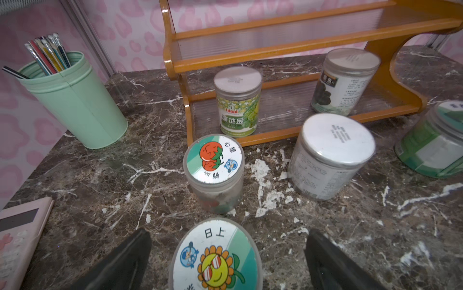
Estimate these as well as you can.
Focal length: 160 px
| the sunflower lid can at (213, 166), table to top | 8.7 centimeters |
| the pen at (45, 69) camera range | 27.8 centimeters |
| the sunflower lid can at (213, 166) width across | 7.3 centimeters |
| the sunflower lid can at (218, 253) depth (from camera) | 14.4 centimeters |
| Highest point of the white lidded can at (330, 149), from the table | 9.9 centimeters |
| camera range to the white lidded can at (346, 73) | 27.8 centimeters |
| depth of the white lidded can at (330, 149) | 19.5 centimeters |
